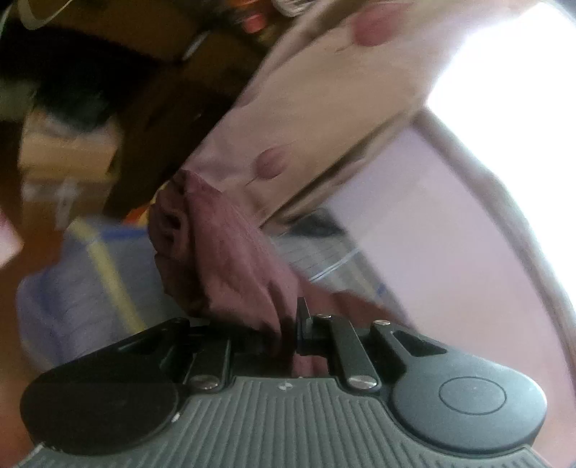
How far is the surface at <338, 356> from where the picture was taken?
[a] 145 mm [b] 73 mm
[b]
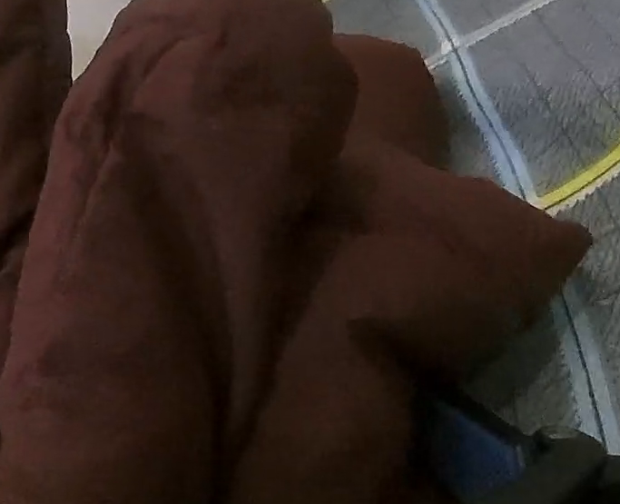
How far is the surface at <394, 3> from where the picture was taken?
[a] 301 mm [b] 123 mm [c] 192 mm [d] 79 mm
[a]
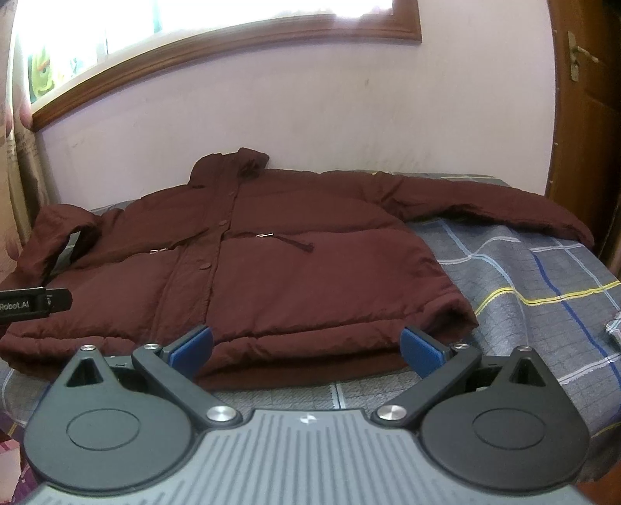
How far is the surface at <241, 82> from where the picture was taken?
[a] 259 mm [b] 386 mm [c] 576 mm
[c]
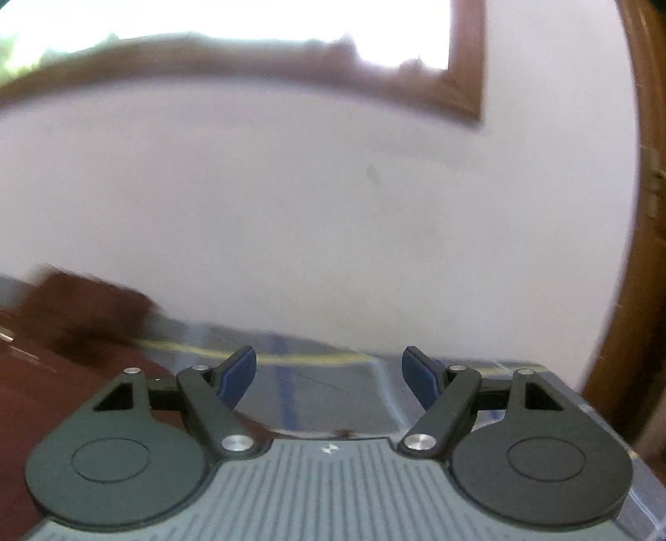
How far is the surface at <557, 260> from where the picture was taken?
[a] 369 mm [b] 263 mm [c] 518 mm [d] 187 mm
[c]
